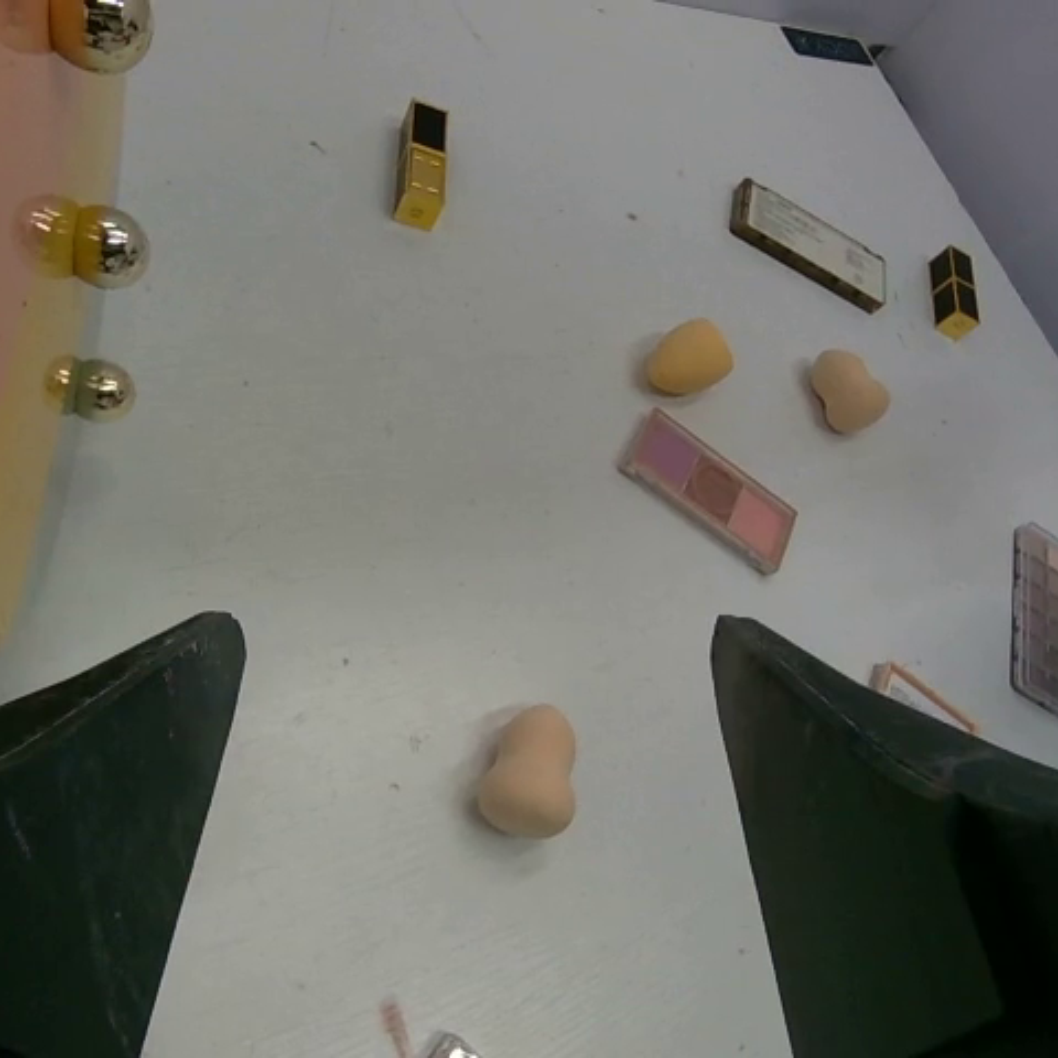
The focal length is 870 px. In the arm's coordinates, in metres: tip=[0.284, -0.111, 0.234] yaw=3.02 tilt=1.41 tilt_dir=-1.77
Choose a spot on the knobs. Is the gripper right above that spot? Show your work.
Knobs: at (87, 241)
Spot straight below the gripper: (254, 838)
Error right in the picture ≈ -0.088 m
Error up in the picture ≈ 0.125 m
Picture right, in the arm's axes = (cos(yaw), sin(yaw)) = (cos(3.02), sin(3.02)) = (-0.993, 0.121)
Picture up, in the arm's axes = (-sin(yaw), cos(yaw)) = (-0.121, -0.993)
Move = error right * picture right + error up * picture up = -0.088 * (-0.993, 0.121) + 0.125 * (-0.121, -0.993) = (0.072, -0.135) m
Goal = tip + move = (0.284, -0.111) + (0.072, -0.135) = (0.356, -0.246) m
Distance to move = sqrt(0.072^2 + (-0.135)^2) = 0.153 m
Lined up (within 0.02 m)? 0.153 >= 0.02, so no
